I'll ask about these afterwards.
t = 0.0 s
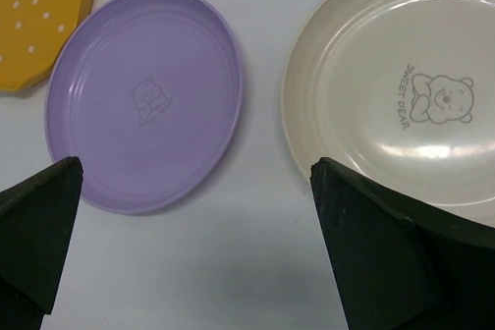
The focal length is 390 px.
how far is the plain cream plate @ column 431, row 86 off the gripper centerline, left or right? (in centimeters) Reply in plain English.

The side-to-side move that centers the gripper on the plain cream plate @ column 431, row 86 is 16 cm to the right.

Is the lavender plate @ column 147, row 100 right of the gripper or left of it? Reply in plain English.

The lavender plate @ column 147, row 100 is positioned to the gripper's left.

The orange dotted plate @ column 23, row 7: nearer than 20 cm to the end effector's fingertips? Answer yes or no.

No

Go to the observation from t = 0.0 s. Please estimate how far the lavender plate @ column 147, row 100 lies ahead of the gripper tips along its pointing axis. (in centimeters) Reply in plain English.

The forward distance from the fingertips along the tool axis to the lavender plate @ column 147, row 100 is 15 cm.

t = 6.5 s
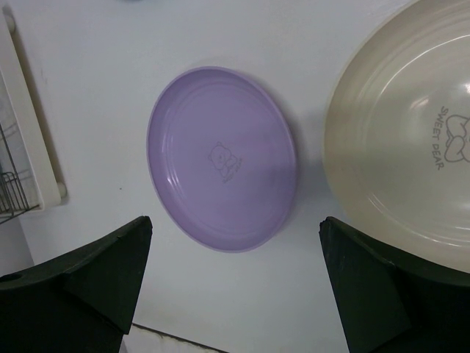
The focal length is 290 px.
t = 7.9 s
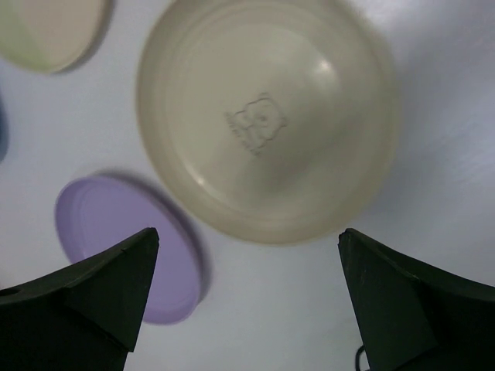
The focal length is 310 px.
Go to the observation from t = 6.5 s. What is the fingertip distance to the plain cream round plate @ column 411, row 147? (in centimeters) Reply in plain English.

The plain cream round plate @ column 411, row 147 sits 16 cm from the gripper's fingertips.

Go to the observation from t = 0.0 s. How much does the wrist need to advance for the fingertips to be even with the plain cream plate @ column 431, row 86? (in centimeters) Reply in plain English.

Along the gripper's pointing direction, the plain cream plate @ column 431, row 86 lies ahead of the fingertips by 10 cm.

